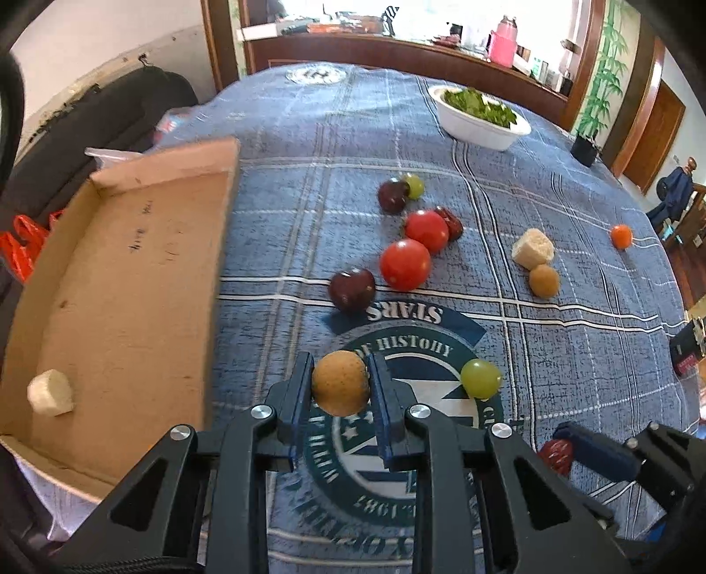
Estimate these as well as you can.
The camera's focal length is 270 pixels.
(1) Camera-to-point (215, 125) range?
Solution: Roughly 13 in from the viewpoint.
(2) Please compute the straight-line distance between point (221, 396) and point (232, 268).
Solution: That's roughly 4 in.
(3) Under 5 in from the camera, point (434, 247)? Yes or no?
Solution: No.
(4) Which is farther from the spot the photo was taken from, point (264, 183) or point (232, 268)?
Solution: Farther: point (264, 183)
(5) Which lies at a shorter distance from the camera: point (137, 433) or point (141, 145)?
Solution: Point (137, 433) is closest.
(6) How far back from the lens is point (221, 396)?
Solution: Looks like 5 in.
